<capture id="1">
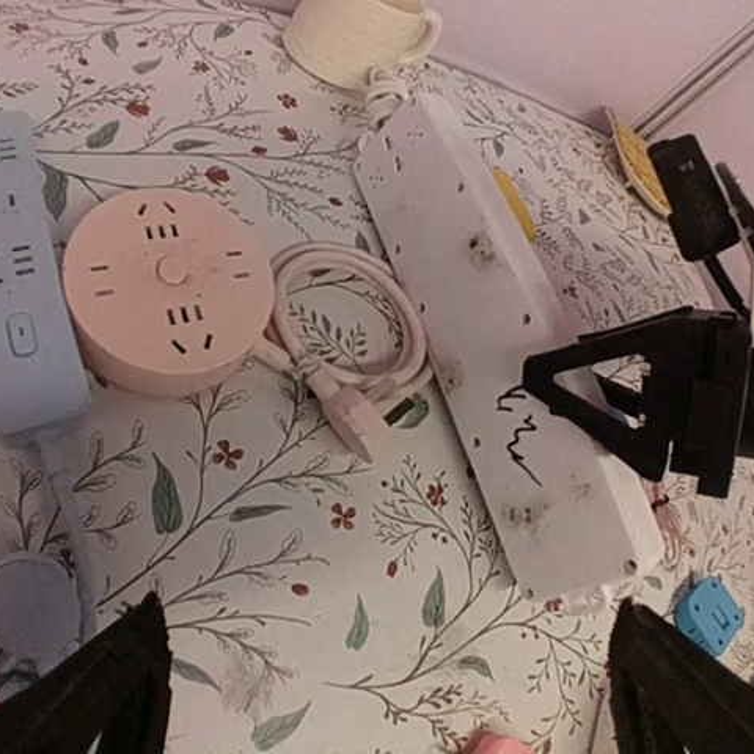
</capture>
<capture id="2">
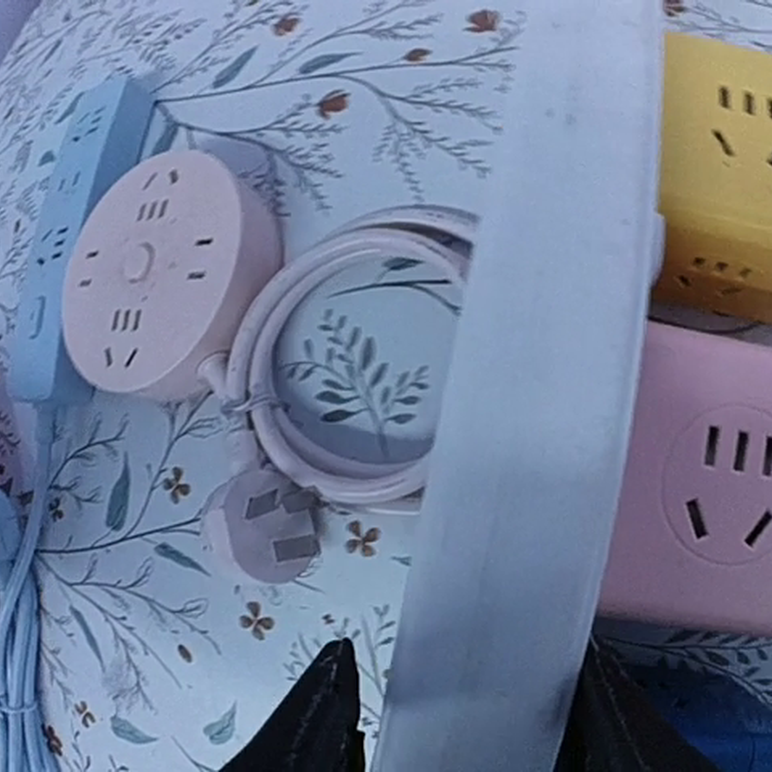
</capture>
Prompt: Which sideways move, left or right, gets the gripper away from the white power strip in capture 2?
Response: left

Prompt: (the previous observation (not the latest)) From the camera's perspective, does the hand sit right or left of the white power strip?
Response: left

